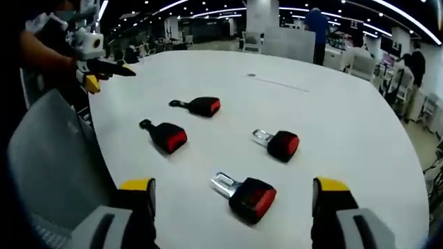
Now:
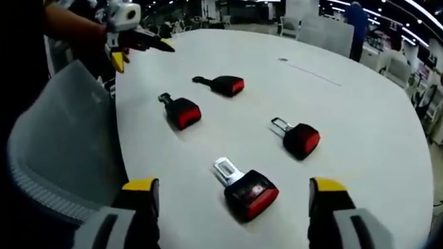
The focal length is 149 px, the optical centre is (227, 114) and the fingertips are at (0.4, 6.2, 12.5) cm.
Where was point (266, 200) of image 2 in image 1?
[268, 201]
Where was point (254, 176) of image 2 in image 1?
[252, 182]
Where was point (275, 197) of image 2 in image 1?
[274, 198]
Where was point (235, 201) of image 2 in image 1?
[241, 207]
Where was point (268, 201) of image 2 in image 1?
[269, 202]
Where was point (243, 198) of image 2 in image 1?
[249, 202]
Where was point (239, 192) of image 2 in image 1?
[244, 199]
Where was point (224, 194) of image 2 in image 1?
[229, 204]
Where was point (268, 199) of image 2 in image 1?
[269, 200]
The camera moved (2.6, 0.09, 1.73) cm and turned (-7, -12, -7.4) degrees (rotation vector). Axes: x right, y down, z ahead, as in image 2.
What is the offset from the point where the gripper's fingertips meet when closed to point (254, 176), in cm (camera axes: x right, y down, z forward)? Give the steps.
In image 1: (252, 182)
Lens distortion: small
Without the rotation = (252, 182) rotated by (7, 12, 7.4) degrees = (275, 169)
Shift in x = 275 - 254 = 21 px
Pixels from centre = 275 - 227 = 48 px
Depth = (focal length · move right - pixels from centre · move ahead) / shift = (149 · 2.6 - 48 · 1.73) / 21 = (387.4 - 83.04) / 21 = 304.36 / 21 = 14.5 cm
Right of the camera ≈ 2.8 cm
Down from the camera ≈ 6.5 cm
Offset = (right, down, depth) - fingertips = (2.8, 6.5, 14.5) - (0.4, 6.2, 12.5) = (2.4, 0.3, 2.0) cm
Would closing now pinch that exact spot? no
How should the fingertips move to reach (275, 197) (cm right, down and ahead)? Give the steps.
In image 1: (274, 198)
Lens distortion: too large to triangulate
Depth by eye ≈ 13.9 cm
Right of the camera ≈ 5.2 cm
Down from the camera ≈ 9.1 cm
Offset = (right, down, depth) - fingertips = (5.2, 9.1, 13.9) - (0.4, 6.2, 12.5) = (4.8, 2.9, 1.4) cm
Would closing now pinch that exact spot? no
